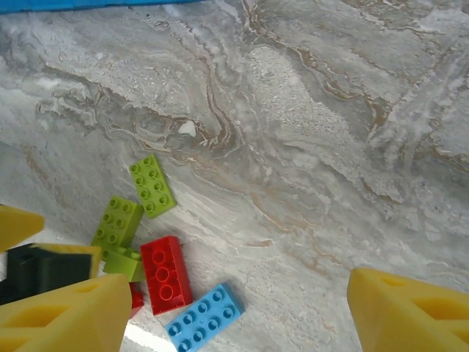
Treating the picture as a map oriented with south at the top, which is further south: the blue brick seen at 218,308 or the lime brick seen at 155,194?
the lime brick
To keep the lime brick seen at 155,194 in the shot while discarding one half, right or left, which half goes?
right
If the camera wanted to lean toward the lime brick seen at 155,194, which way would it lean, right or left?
left
